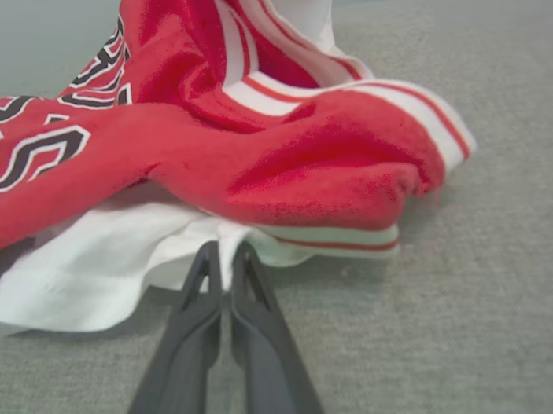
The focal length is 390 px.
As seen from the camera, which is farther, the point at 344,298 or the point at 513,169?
the point at 513,169

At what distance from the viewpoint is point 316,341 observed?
0.11m

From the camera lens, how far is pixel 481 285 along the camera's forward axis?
0.12 metres

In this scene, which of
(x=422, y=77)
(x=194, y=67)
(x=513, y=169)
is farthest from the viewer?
(x=422, y=77)

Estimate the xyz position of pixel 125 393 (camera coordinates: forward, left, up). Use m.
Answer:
(0.101, 0.043, -0.053)

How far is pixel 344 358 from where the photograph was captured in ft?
0.34

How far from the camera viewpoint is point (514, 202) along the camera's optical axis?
0.449ft

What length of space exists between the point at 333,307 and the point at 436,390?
33 millimetres

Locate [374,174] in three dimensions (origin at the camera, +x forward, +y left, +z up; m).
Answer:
(0.101, -0.024, 0.008)

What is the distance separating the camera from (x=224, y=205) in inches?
4.15

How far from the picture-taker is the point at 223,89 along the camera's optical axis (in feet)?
0.56

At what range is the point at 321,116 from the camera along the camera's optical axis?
0.10 meters

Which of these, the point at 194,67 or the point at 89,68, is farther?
the point at 89,68

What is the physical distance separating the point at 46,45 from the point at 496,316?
701 millimetres

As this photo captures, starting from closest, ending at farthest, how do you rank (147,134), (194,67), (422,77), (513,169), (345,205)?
1. (345,205)
2. (147,134)
3. (513,169)
4. (194,67)
5. (422,77)

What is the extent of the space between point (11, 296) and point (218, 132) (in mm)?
81

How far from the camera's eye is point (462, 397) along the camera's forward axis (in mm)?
97

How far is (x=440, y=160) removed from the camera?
108mm

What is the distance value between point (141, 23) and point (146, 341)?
150 mm

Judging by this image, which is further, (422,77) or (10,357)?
(422,77)

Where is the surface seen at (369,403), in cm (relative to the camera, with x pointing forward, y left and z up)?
(9.7, -2.4, -5.0)

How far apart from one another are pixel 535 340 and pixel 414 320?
0.03 metres
